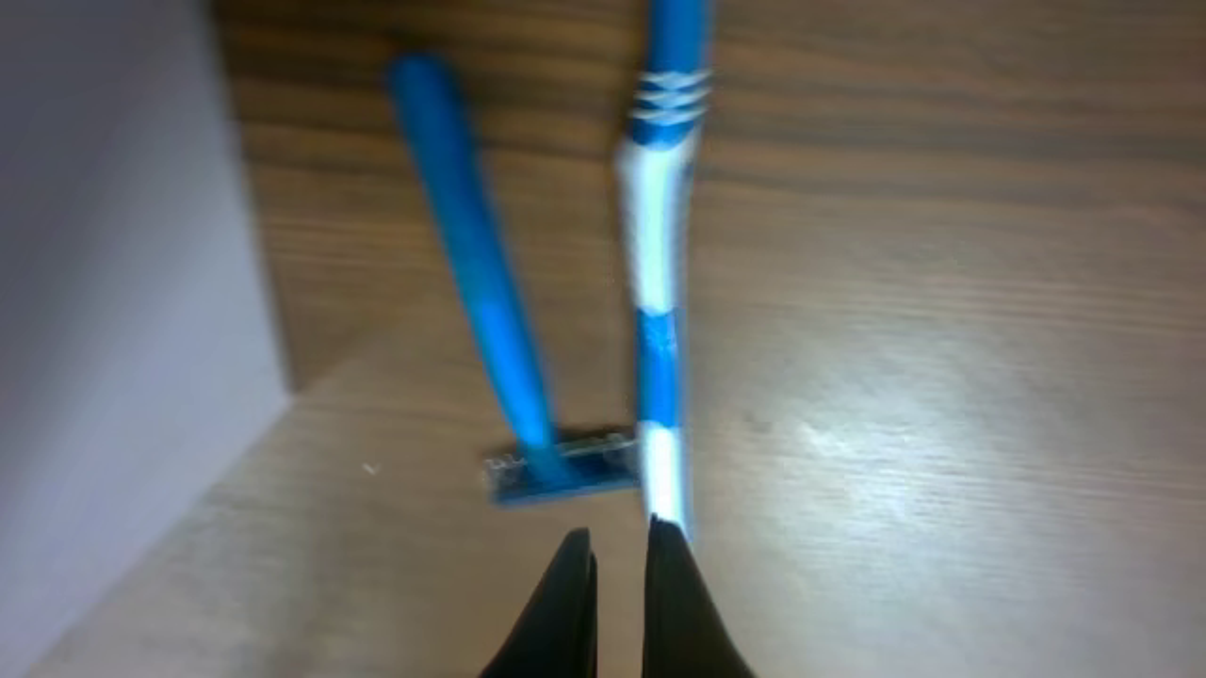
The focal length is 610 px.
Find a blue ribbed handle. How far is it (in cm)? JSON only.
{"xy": [424, 96], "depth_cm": 13.1}
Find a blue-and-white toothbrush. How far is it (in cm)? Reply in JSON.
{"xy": [654, 159], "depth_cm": 13.5}
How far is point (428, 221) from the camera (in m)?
0.148
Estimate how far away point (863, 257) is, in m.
0.145
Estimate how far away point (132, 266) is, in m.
0.115
